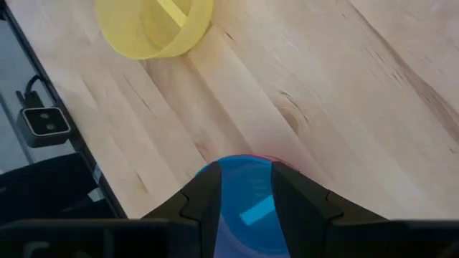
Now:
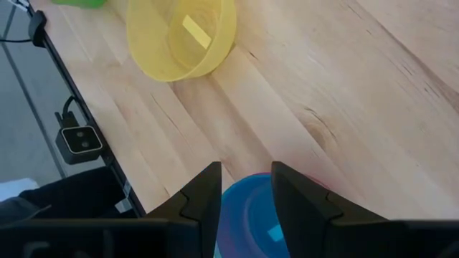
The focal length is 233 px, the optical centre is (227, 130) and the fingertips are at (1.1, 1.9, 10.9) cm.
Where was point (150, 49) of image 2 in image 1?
[122, 26]
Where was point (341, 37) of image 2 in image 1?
[317, 20]
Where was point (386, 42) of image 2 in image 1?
[360, 26]
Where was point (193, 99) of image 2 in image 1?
[167, 81]
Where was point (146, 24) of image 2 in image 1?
out of view
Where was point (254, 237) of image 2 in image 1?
[226, 220]
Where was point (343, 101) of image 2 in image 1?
[318, 86]
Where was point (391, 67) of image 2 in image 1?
[364, 52]
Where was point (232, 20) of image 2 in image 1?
out of view
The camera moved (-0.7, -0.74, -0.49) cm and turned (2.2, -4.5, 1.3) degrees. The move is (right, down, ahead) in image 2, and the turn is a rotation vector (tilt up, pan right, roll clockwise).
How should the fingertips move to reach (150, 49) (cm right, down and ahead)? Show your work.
Same point in image 1: (122, 26)
Lens distortion: small
Without the rotation = (122, 26) rotated by (-2.2, 4.5, -1.3) degrees = (143, 42)
Parallax in x = 143 - 150 = -7 px, too small to triangulate
Depth by eye ≈ 25.9 cm
Right of the camera = (x - centre x) × depth / focal length = (150 - 227) × 25.9 / 233 = -8.6 cm
Down from the camera = (y - centre y) × depth / focal length = (49 - 130) × 25.9 / 233 = -9.0 cm
Offset = (right, down, depth) - fingertips = (-8.6, -9.0, 25.9) - (1.1, 1.9, 10.9) = (-9.7, -10.9, 15.0) cm
Would the fingertips close on that exact spot? no
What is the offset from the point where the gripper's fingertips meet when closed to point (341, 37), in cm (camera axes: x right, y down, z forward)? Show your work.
Same point in image 1: (317, 20)
Lens distortion: small
Without the rotation = (317, 20) rotated by (-2.2, 4.5, -1.3) degrees = (334, 25)
Parallax in y = 25 - 37 = -12 px
Pixels from centre = 25 - 130 = -105 px
Depth = (focal length × move down - pixels from centre × move ahead) / parallax = (233 × (-0.74) - (-105) × (-0.49)) / (-12) = (-172.42 - 51.45) / (-12) = -223.87 / (-12) = 18.7 cm
Right of the camera = (x - centre x) × depth / focal length = (341 - 227) × 18.7 / 233 = 9.1 cm
Down from the camera = (y - centre y) × depth / focal length = (37 - 130) × 18.7 / 233 = -7.5 cm
Offset = (right, down, depth) - fingertips = (9.1, -7.5, 18.7) - (1.1, 1.9, 10.9) = (8.0, -9.4, 7.8) cm
Would the fingertips close on that exact spot? no
